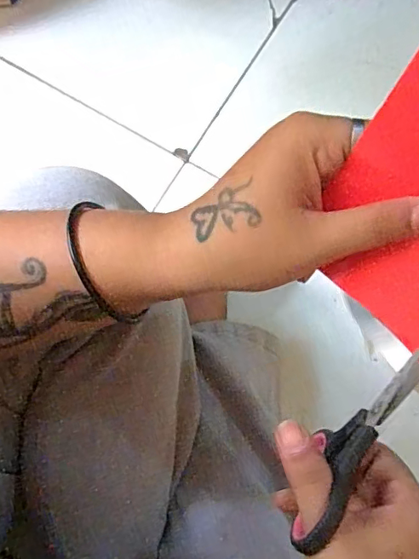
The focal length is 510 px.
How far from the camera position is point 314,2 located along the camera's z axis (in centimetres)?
59.9

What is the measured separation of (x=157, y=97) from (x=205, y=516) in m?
0.477

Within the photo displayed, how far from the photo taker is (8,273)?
0.247 m

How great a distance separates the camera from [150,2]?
2.000ft

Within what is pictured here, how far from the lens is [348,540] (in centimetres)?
20.9

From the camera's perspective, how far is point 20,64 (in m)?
0.590

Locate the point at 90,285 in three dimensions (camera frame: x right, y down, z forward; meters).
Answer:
(-0.054, 0.005, 0.244)

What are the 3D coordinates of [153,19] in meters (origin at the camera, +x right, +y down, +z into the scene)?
(-0.058, -0.281, 0.613)

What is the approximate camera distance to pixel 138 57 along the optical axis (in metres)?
0.621

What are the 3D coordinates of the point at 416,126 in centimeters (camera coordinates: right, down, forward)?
(8.0, -5.6, 19.8)

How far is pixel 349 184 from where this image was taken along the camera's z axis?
0.214 meters

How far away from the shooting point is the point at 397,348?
0.480m

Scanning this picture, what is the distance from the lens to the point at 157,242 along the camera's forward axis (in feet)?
0.766

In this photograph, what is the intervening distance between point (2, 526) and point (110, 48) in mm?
502
